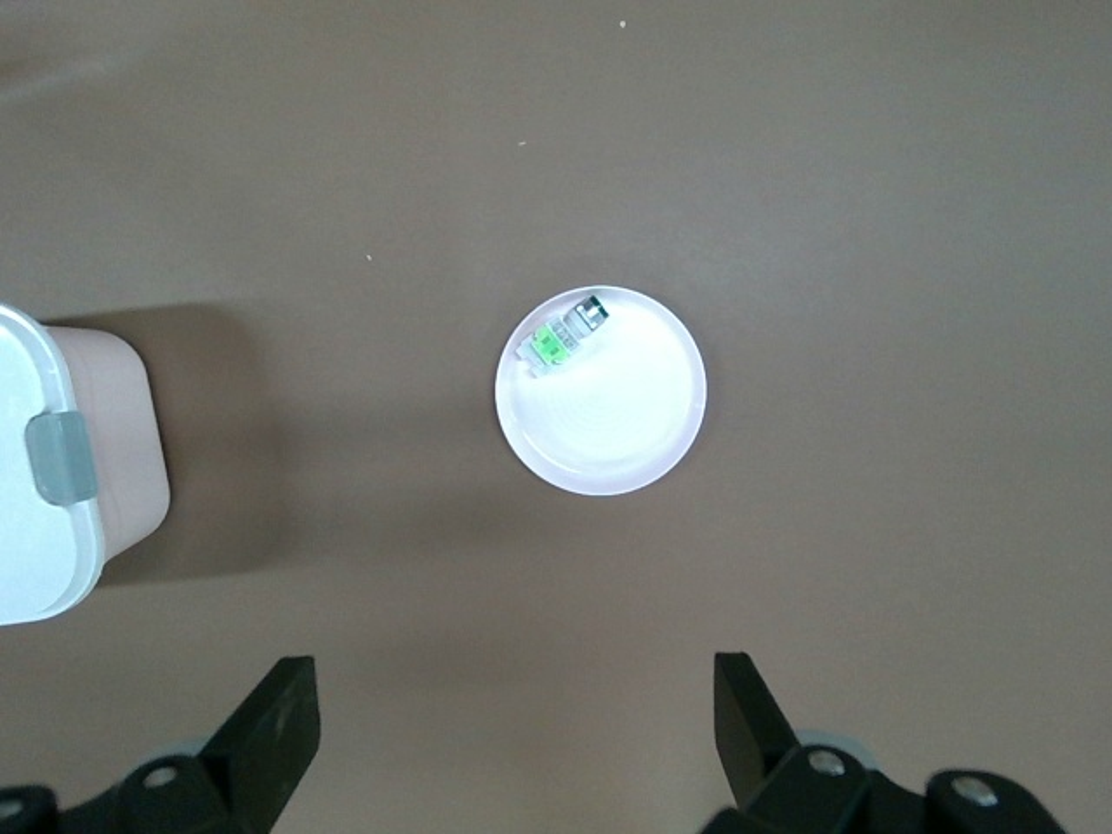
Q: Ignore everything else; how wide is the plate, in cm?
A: Around 18.3 centimetres.
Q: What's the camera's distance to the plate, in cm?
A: Around 60.7 centimetres.
